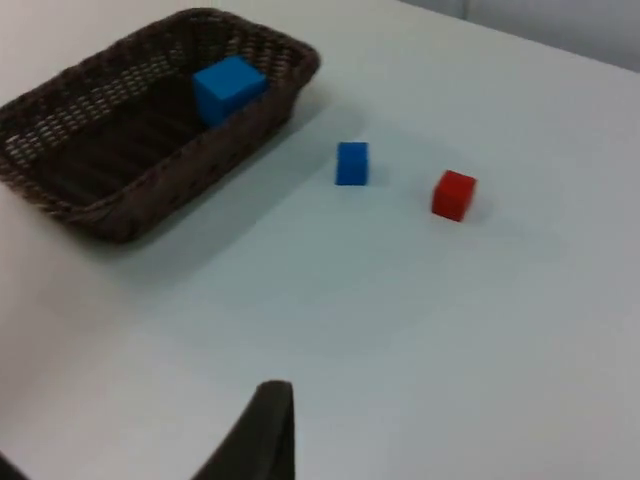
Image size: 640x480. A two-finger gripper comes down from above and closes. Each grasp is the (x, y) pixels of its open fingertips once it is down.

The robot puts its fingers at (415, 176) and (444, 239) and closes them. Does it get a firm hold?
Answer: No

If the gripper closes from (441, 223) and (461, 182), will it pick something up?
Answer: Yes

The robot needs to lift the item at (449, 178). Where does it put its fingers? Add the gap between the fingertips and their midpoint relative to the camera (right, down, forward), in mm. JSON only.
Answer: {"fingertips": [[425, 193], [481, 212]], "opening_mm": 51, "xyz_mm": [118, -48, 537]}

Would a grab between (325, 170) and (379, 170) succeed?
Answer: Yes

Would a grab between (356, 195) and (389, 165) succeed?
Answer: No

